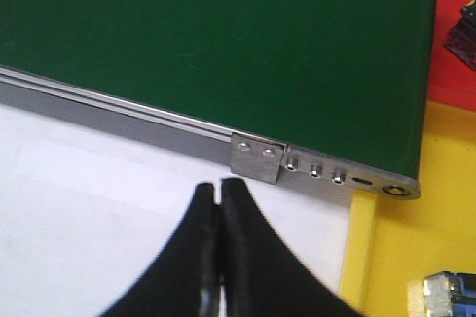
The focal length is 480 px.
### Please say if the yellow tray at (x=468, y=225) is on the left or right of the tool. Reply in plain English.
Aligning the TCP with the yellow tray at (x=468, y=225) requires a shift to the right.

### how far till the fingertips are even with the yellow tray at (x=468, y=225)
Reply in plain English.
Measured along the approach axis, the fingertips are short of the yellow tray at (x=468, y=225) by 17.1 cm.

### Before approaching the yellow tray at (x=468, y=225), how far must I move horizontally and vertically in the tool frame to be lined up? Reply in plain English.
Aligning the claw with the yellow tray at (x=468, y=225) in the gripper's frame takes 16.8 cm right and 12.9 cm down.

